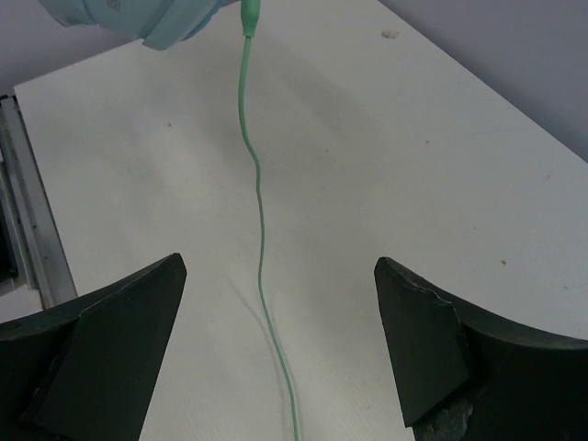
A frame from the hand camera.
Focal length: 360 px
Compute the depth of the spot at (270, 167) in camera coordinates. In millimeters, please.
537 mm.
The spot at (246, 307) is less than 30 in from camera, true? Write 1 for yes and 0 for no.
1
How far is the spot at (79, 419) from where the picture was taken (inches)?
3 in.
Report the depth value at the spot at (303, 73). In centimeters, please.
63 cm.
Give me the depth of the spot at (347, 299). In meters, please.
0.44 m.
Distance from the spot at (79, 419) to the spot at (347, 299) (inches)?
15 in.
